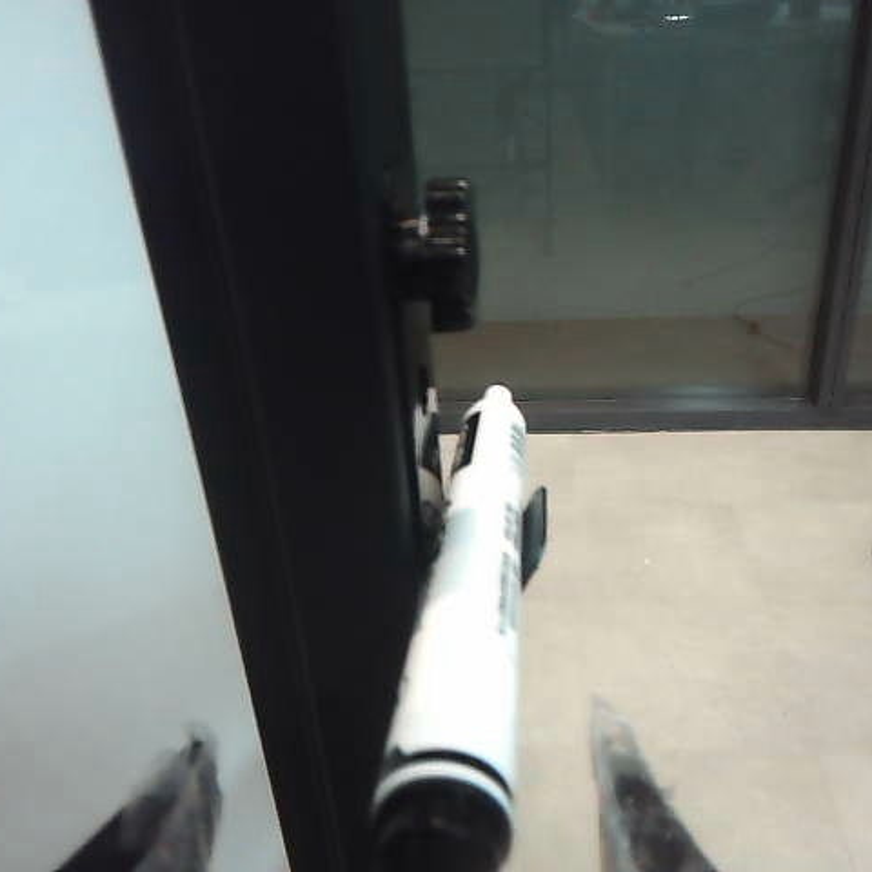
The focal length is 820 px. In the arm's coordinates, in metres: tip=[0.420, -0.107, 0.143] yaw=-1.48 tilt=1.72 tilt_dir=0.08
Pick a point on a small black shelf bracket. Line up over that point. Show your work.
Small black shelf bracket: at (529, 538)
Going straight down, the gripper lands at: (403, 754)
Gap right in the picture ≈ 0.016 m
Gap up in the picture ≈ 0.056 m
Picture right, in the arm's axes = (cos(yaw), sin(yaw)) = (cos(-1.48), sin(-1.48)) = (0.091, -0.996)
Picture up, in the arm's axes = (-sin(yaw), cos(yaw)) = (0.996, 0.091)
Move = gap right · picture right + gap up · picture up = 0.016 · (0.091, -0.996) + 0.056 · (0.996, 0.091) = (0.057, -0.011) m
Goal = tip + move = (0.420, -0.107) + (0.057, -0.011) = (0.477, -0.118) m
Distance to move = √(0.057² + (-0.011)²) = 0.058 m
Lined up before the move (within 0.02 m)? 0.058 ≥ 0.02, so no
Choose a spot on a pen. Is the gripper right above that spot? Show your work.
Pen: at (475, 620)
Going straight down, the gripper lands at: (403, 754)
Gap right in the picture ≈ 0.007 m
Gap up in the picture ≈ 0.023 m
Picture right, in the arm's axes = (cos(yaw), sin(yaw)) = (cos(-1.48), sin(-1.48)) = (0.091, -0.996)
Picture up, in the arm's axes = (-sin(yaw), cos(yaw)) = (0.996, 0.091)
Move = gap right · picture right + gap up · picture up = 0.007 · (0.091, -0.996) + 0.023 · (0.996, 0.091) = (0.024, -0.005) m
Goal = tip + move = (0.420, -0.107) + (0.024, -0.005) = (0.444, -0.112) m
Distance to move = √(0.024² + (-0.005)²) = 0.025 m
Lined up (within 0.02 m)? 0.025 ≥ 0.02, so no
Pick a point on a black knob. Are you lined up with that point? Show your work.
Black knob: at (444, 246)
Going straight down, the gripper lands at: (403, 754)
Gap right in the picture ≈ 0.004 m
Gap up in the picture ≈ 0.043 m
Picture right, in the arm's axes = (cos(yaw), sin(yaw)) = (cos(-1.48), sin(-1.48)) = (0.091, -0.996)
Picture up, in the arm's axes = (-sin(yaw), cos(yaw)) = (0.996, 0.091)
Move = gap right · picture right + gap up · picture up = 0.004 · (0.091, -0.996) + 0.043 · (0.996, 0.091) = (0.043, 0.000) m
Goal = tip + move = (0.420, -0.107) + (0.043, 0.000) = (0.463, -0.107) m
Distance to move = √(0.043² + 0.000²) = 0.043 m
Lined up (within 0.02 m)? 0.043 ≥ 0.02, so no
